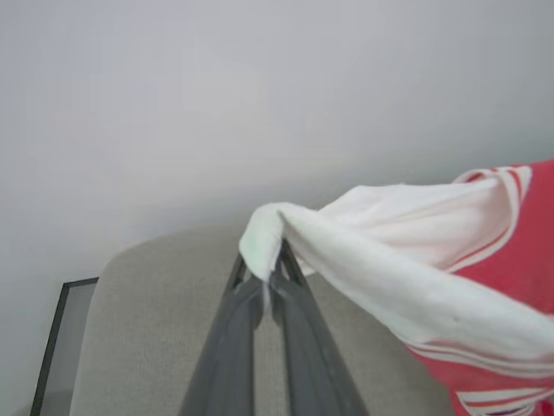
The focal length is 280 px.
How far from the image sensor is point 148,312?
41.5cm

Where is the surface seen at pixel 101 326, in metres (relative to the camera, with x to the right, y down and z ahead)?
(-0.260, 0.177, 0.415)

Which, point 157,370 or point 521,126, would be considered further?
point 521,126

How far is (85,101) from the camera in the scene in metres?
0.410

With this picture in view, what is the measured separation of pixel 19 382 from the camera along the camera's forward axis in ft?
2.073

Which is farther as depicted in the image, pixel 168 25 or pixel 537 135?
pixel 537 135

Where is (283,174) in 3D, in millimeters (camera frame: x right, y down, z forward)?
(13, -64, 546)

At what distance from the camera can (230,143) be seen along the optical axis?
1.588 ft

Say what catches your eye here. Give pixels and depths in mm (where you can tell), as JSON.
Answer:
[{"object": "pale wall", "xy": [188, 87], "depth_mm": 399}, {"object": "white sleeve", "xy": [360, 230]}]

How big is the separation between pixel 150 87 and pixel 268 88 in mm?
169

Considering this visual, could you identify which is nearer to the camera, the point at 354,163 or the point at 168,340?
the point at 168,340

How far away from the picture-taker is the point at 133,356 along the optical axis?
0.381 m

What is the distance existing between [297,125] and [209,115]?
0.140m

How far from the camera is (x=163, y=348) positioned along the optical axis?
1.250ft

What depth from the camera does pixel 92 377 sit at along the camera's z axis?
377 millimetres

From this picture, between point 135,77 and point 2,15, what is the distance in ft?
0.545

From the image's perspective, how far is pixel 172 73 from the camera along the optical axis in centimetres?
38.2

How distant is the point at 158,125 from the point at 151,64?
100 millimetres
